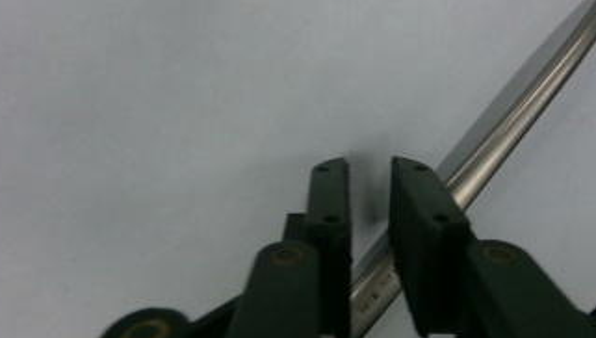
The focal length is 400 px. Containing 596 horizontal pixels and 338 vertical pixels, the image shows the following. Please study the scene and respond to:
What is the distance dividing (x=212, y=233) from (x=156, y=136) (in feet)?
0.100

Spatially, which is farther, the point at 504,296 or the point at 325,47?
the point at 325,47

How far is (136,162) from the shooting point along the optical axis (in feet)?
0.373

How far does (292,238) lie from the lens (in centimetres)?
8.0

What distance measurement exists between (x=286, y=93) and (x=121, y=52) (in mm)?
44

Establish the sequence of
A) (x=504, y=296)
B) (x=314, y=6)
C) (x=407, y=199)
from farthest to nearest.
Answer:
1. (x=314, y=6)
2. (x=407, y=199)
3. (x=504, y=296)

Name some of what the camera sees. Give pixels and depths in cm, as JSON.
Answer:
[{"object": "fork", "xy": [539, 97], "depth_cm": 10.5}]

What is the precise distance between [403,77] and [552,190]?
0.181ft

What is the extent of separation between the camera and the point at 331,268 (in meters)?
0.073

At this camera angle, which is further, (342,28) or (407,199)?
(342,28)

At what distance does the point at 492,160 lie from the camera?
10.9 cm

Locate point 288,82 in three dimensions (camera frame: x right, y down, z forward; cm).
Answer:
(-0.2, -2.3, 10.8)

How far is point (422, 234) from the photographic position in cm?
7.1

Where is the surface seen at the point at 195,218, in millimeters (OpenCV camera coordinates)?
(-28, 14, 116)

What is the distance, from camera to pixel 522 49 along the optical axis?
103mm

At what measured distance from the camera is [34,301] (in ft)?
0.403

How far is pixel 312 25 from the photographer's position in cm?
10.5

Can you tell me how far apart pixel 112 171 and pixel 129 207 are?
1.1cm
